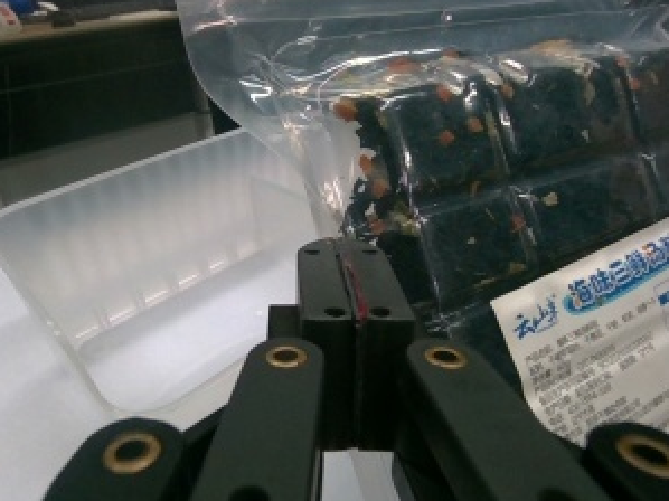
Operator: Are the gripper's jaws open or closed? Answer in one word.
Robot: Closed
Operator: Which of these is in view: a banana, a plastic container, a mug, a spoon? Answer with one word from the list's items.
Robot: Container
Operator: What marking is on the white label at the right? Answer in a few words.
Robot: Blue and black Chinese writing
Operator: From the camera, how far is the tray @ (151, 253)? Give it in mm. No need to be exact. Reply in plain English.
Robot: Roughly 301 mm.
